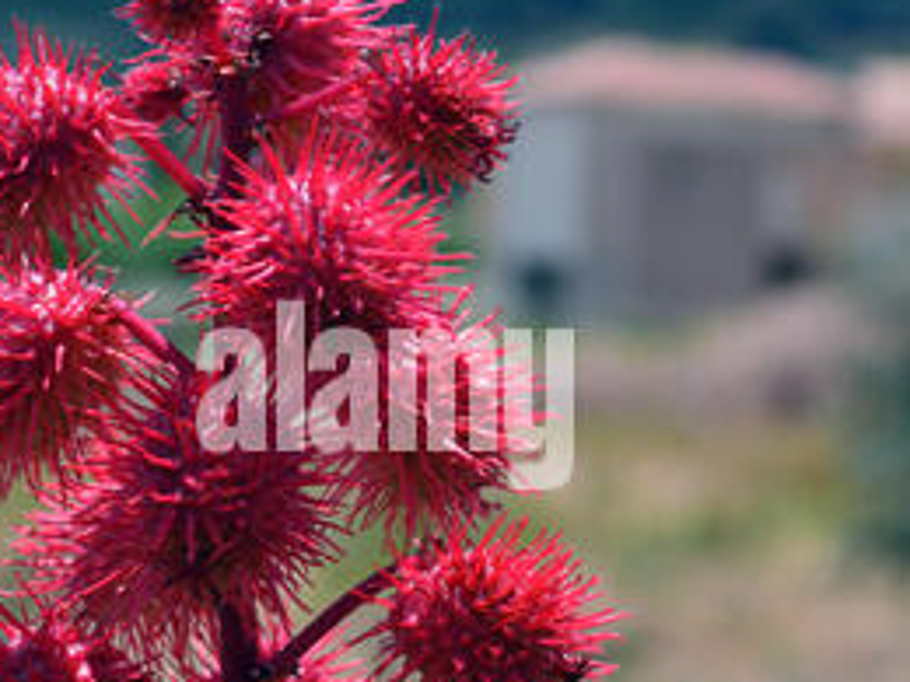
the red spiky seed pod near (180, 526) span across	3.3 centimetres
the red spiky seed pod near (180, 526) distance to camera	25.5 centimetres
